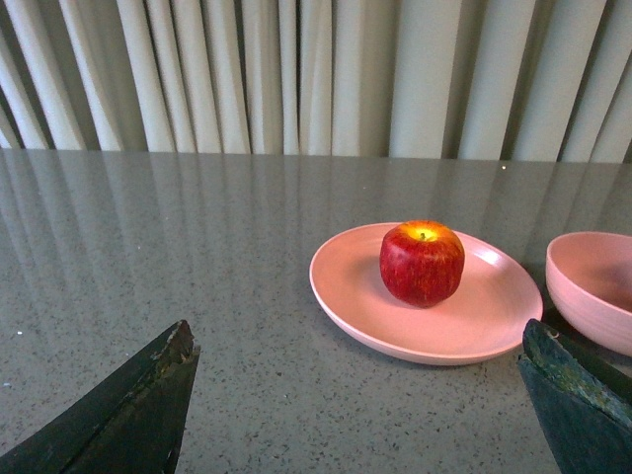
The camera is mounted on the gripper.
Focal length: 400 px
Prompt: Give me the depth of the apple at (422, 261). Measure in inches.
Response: Roughly 12.2 inches.

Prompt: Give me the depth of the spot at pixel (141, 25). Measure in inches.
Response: Roughly 24.1 inches.

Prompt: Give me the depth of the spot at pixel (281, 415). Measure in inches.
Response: Roughly 9.9 inches.

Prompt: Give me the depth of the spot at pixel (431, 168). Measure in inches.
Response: Roughly 27.1 inches.

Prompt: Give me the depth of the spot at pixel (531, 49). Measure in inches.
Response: Roughly 25.7 inches.

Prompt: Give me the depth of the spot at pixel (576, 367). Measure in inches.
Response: Roughly 3.1 inches.

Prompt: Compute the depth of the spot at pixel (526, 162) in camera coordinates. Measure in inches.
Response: It's 28.4 inches away.

